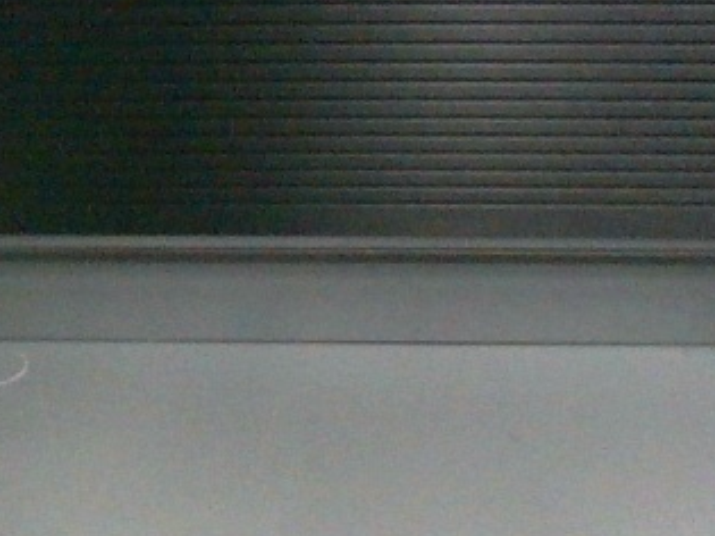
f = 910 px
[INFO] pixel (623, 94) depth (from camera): 113.8 centimeters
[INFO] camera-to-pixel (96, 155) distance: 117.7 centimeters
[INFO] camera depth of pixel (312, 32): 111.5 centimeters
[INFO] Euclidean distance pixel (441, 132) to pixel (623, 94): 22.1 centimeters
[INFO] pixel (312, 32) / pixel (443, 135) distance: 20.2 centimeters
